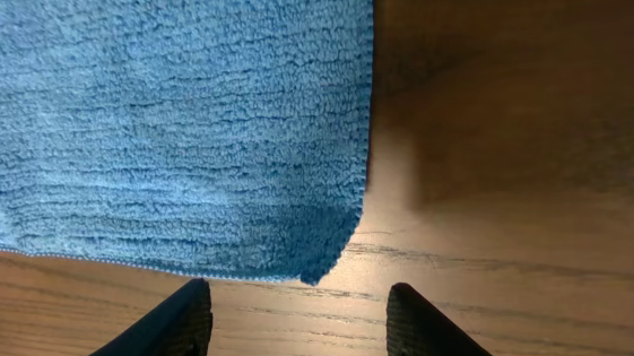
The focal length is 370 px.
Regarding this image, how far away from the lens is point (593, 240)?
0.358 feet

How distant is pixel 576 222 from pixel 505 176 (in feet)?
0.079

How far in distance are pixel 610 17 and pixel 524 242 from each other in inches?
2.46

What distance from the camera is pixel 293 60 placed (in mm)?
103

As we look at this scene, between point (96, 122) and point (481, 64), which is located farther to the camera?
point (96, 122)

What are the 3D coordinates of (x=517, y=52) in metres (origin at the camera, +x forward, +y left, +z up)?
(0.095, -0.051, 0.032)

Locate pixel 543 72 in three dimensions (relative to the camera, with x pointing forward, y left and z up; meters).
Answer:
(0.096, -0.058, 0.027)

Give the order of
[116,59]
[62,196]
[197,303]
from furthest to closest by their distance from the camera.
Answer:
[62,196]
[116,59]
[197,303]

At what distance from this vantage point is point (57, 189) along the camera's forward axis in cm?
13.8

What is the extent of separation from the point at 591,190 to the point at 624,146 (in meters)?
0.014

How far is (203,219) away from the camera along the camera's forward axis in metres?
0.129

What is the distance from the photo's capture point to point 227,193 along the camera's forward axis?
0.400ft

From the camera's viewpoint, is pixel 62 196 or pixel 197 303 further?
pixel 62 196

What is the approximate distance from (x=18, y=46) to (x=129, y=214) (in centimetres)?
6.8

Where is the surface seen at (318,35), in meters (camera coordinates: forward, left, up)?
(0.099, 0.000, 0.039)

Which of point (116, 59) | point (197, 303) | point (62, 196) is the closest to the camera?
point (197, 303)

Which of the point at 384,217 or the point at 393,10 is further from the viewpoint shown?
the point at 384,217

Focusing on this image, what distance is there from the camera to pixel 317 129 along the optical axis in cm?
10.9

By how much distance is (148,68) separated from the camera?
0.112m

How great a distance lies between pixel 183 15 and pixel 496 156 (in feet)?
0.323

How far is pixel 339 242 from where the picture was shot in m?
0.106

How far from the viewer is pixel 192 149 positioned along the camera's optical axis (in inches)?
4.66

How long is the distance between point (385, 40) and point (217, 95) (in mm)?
52
